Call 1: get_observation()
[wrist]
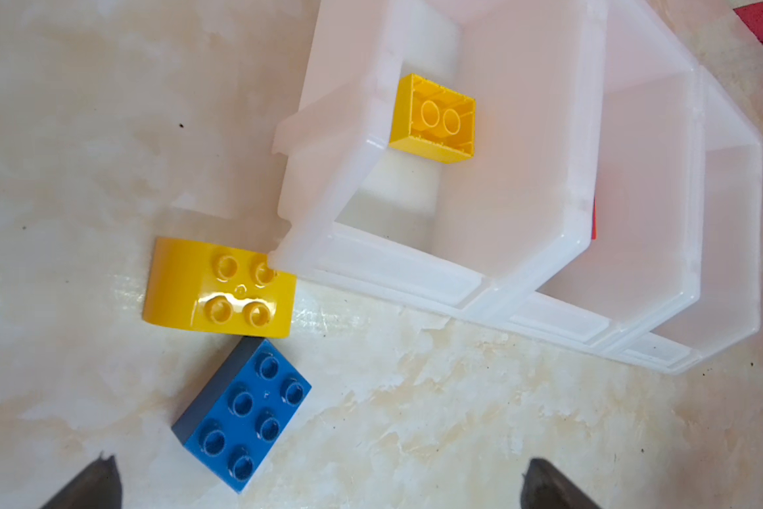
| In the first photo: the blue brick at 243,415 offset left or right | 1.1 in to the left |
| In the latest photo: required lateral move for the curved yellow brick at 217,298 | Left |
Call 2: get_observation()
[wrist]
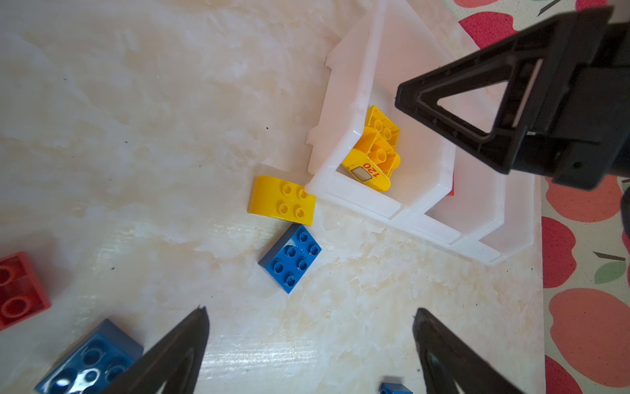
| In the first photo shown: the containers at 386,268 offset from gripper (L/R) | 1.2 in to the right |
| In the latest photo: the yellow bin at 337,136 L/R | Right |
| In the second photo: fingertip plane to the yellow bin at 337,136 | 4.6 in |
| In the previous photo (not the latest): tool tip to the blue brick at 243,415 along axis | 2.4 in |
